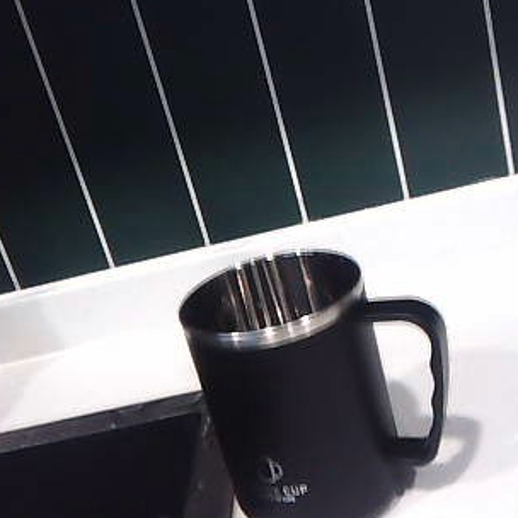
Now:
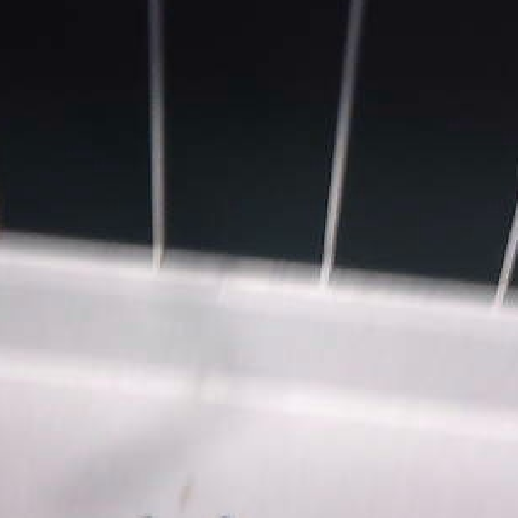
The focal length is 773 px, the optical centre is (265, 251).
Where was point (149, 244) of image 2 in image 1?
[200, 237]
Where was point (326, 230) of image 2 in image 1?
[296, 194]
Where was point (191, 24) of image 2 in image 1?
[189, 103]
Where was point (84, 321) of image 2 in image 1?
[177, 293]
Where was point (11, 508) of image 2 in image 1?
[169, 383]
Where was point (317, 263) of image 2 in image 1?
[299, 214]
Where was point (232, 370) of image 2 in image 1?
hidden
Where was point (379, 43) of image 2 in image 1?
[287, 80]
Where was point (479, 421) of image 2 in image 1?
[423, 276]
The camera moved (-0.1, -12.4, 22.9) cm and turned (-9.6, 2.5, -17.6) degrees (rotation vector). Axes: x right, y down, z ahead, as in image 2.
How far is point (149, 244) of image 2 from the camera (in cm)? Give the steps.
In image 1: (200, 237)
Lens distortion: small
With the camera's turn undone = (200, 237) rotated by (9.6, -2.5, 17.6) degrees = (192, 83)
Shift in y = 83 − 244 = -161 px
Pixels from centre = 83 − 251 = -168 px
Depth = (focal length × move down − pixels from centre × move ahead) / shift = (773 × (-12.4) − (-168) × 22.9) / (-161) = (-9585.2 − (-3847.2)) / (-161) = -5738 / (-161) = 35.6 cm
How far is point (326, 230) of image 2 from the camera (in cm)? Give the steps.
In image 1: (296, 194)
Lens distortion: small
With the camera's turn undone = (296, 194) rotated by (9.6, -2.5, 17.6) degrees = (299, 70)
Shift in y = 70 − 230 = -160 px
Pixels from centre = 70 − 251 = -181 px
Depth = (focal length × move down − pixels from centre × move ahead) / shift = (773 × (-12.4) − (-181) × 22.9) / (-160) = (-9585.2 − (-4144.9)) / (-160) = -5440.3 / (-160) = 34.0 cm
